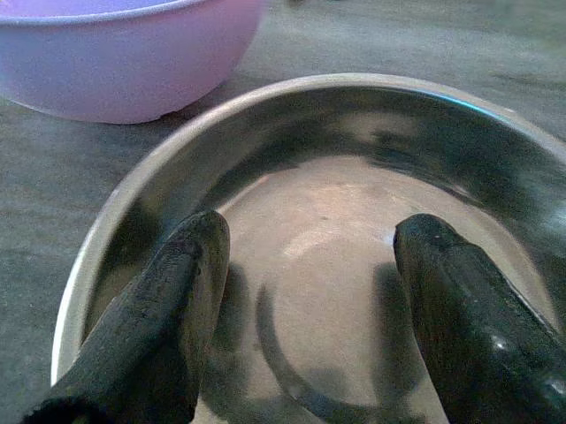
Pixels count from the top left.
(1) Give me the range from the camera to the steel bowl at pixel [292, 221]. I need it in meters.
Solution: The depth is 0.128 m.
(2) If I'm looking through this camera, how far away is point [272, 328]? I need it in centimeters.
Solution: Around 10.6 cm.
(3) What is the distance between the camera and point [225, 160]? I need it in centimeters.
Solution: Maybe 12.2 cm.
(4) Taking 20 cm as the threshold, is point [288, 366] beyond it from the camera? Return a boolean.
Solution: False
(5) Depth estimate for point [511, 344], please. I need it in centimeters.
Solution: Looks like 5.5 cm.
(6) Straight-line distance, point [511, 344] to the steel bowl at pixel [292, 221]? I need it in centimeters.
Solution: My estimate is 8.1 cm.
